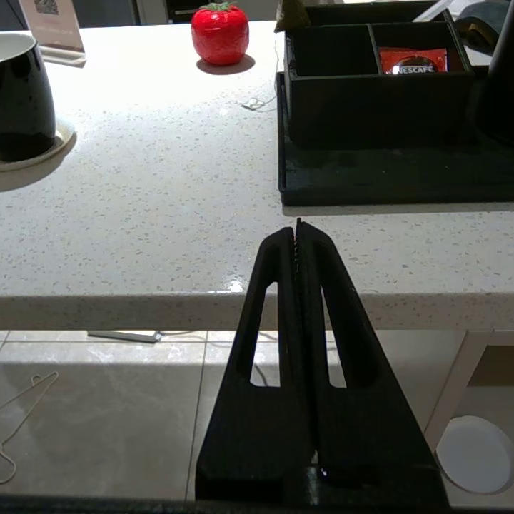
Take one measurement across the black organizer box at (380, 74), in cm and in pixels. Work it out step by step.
Physical span ~ 15.6 cm
Opposite edges: (284, 78), (472, 72)
Apparent span = sqrt((472 - 284)**2 + (78 - 72)**2) = 188 px
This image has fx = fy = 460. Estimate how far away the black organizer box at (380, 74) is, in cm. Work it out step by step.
Distance from the camera = focal length * physical span / apparent span = 460 * 15.6 / 188 = 38.2 cm
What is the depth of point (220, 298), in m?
0.288
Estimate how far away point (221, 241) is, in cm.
32.9
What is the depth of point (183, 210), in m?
0.360
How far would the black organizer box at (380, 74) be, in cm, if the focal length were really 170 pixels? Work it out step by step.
Distance from the camera = focal length * physical span / apparent span = 170 * 15.6 / 188 = 14.1 cm
